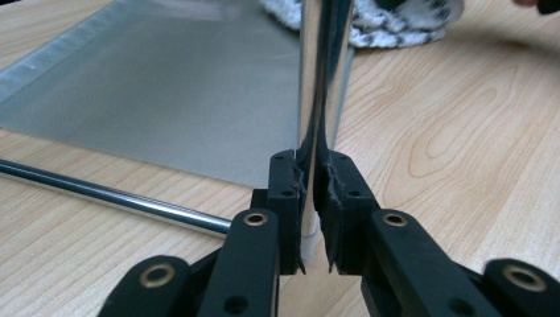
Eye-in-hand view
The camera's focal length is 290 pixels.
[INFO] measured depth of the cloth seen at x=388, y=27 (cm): 26
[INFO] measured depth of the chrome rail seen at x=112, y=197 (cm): 16
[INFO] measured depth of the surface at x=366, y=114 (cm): 21
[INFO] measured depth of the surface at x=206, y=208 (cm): 16
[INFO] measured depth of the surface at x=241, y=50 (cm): 26
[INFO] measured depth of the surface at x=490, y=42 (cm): 28
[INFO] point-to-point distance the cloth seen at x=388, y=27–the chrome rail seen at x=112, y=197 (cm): 26
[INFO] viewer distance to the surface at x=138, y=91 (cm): 23
